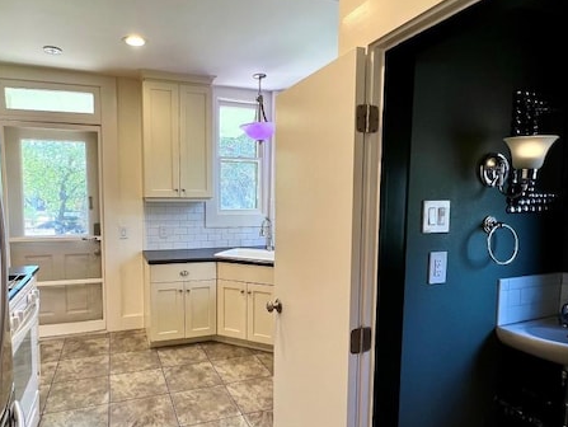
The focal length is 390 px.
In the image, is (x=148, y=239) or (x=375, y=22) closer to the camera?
(x=375, y=22)

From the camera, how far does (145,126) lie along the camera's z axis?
11.6 feet

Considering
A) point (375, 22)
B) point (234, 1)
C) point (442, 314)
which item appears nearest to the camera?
point (375, 22)

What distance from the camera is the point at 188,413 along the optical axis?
242 cm

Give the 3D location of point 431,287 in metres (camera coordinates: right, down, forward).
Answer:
(0.58, 0.30, 1.62)

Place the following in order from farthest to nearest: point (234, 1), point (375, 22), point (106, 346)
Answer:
1. point (106, 346)
2. point (234, 1)
3. point (375, 22)

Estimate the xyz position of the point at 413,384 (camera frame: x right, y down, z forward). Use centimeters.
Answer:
(52, 70, 161)

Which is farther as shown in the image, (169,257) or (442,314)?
(169,257)

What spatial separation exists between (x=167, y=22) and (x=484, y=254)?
2323 mm

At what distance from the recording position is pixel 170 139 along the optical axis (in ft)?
12.0

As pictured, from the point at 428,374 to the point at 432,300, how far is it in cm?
31

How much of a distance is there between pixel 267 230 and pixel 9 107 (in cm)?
280

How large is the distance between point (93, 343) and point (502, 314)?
333cm

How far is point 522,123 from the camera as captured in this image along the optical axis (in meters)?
1.78

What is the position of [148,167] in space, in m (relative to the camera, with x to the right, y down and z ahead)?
(-1.31, -0.44, 3.57)

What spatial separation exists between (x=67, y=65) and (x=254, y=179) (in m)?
2.15

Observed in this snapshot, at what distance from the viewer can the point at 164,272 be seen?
11.1 ft

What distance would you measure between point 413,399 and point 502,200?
0.91m

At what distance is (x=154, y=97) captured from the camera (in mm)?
3561

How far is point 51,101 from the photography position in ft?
11.3

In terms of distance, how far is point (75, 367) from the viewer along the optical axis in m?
2.95

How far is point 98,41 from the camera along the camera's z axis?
9.20 feet

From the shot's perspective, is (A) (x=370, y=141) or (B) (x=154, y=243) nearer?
(A) (x=370, y=141)
